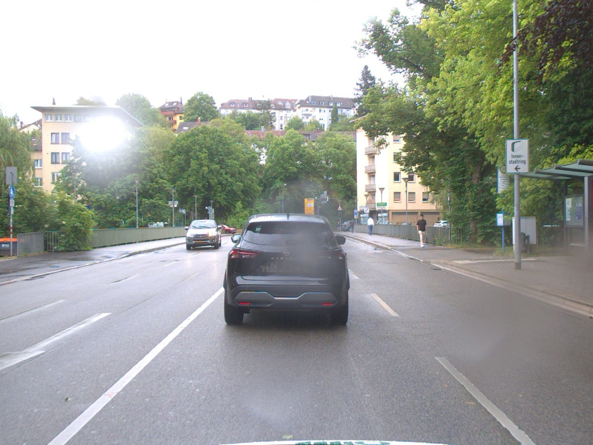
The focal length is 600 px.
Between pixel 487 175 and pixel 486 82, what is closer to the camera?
pixel 486 82

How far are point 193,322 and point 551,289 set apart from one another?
7.17m

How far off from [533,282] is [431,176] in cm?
2586

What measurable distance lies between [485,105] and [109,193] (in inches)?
2322

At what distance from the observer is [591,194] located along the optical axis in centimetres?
1609

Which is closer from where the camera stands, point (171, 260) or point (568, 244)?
point (568, 244)

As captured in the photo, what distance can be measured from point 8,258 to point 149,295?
56.0ft

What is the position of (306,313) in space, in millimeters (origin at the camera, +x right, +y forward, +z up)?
(133, 7980, -1153)

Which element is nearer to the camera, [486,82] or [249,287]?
[249,287]

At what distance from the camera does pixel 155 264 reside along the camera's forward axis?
2304 cm

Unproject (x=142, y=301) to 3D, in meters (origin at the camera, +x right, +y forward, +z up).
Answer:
(-3.01, 11.80, -1.48)

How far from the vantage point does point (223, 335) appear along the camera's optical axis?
26.1 ft

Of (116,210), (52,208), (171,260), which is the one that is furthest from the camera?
(116,210)

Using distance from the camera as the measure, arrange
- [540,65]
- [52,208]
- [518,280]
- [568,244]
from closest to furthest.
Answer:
[540,65], [518,280], [568,244], [52,208]

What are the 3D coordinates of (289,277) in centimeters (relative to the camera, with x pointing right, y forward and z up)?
(-9, 788, -69)

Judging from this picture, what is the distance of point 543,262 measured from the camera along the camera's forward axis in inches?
692

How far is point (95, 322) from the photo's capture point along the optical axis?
956cm

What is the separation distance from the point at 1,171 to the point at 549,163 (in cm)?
2484

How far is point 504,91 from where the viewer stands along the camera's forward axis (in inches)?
791

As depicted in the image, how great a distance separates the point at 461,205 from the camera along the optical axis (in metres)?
31.5

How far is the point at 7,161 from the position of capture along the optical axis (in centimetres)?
2944

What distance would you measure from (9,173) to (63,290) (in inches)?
576

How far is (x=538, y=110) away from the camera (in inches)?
977
